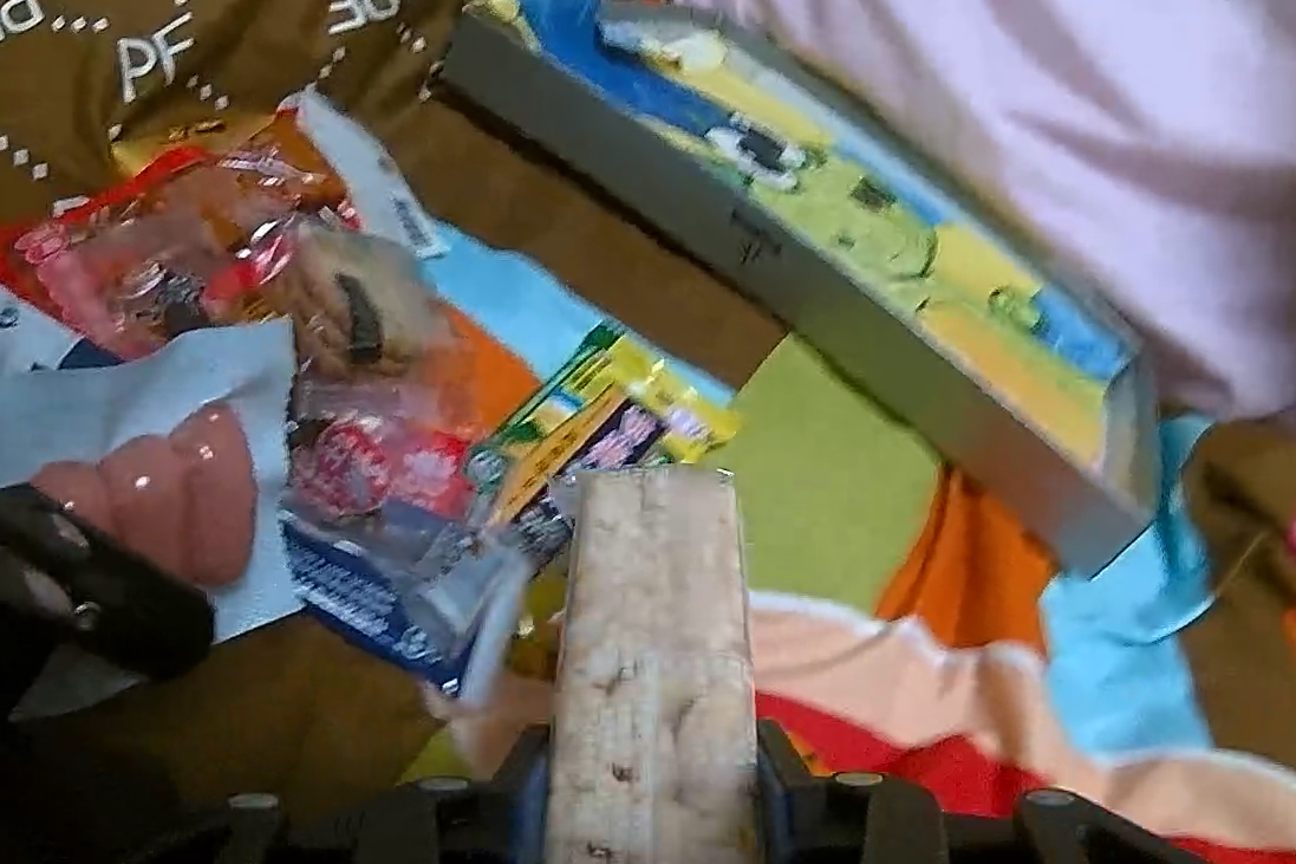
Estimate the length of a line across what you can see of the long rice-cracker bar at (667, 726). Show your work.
Physical size ≈ 3.2 cm
Opposite edges: (551, 726), (755, 726)
Size in the image = 755 - 551 = 204 px
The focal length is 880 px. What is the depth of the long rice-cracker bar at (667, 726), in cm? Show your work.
Distance = focal length * physical size / size in the image = 880 * 3.2 / 204 = 13.8 cm
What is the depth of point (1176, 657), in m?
0.303
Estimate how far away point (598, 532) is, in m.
0.163
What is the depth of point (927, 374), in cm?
30.0
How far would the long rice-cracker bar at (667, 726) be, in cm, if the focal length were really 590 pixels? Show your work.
Distance = focal length * physical size / size in the image = 590 * 3.2 / 204 = 9.3 cm
